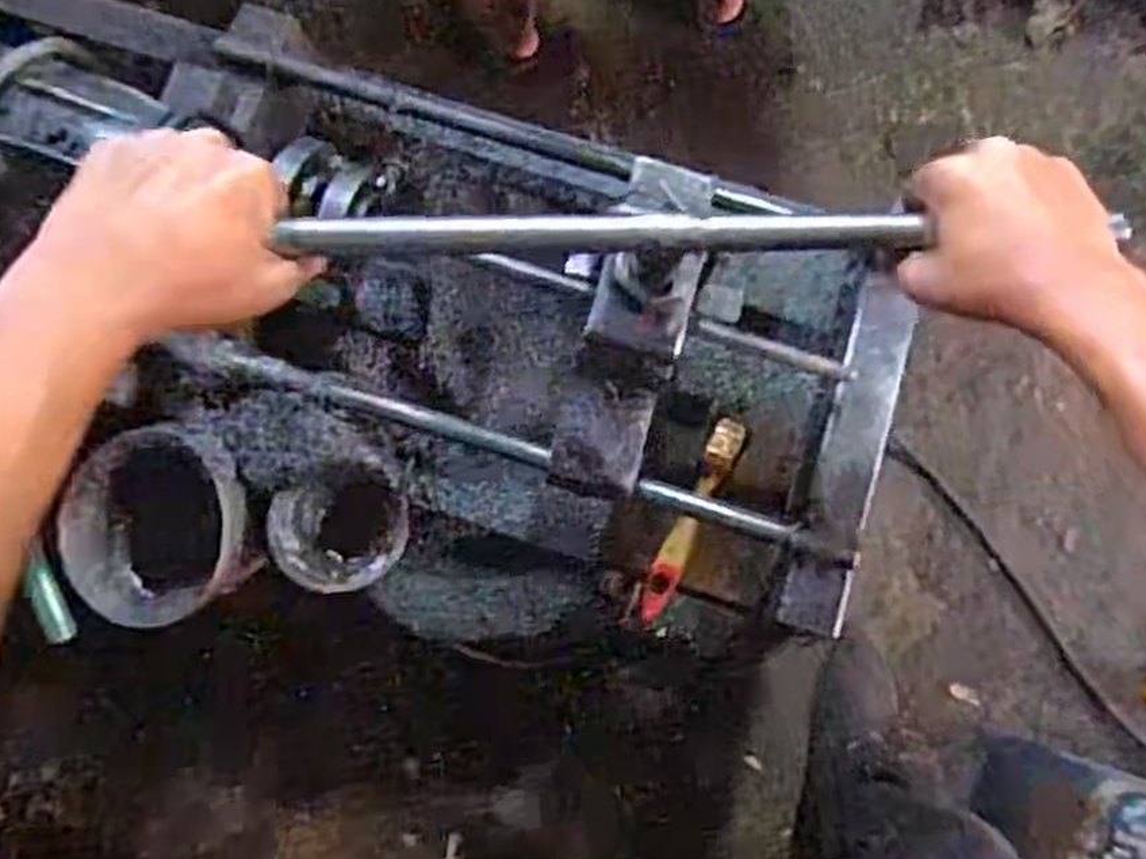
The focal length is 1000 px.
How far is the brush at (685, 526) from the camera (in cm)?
69.3
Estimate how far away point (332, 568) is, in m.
0.657
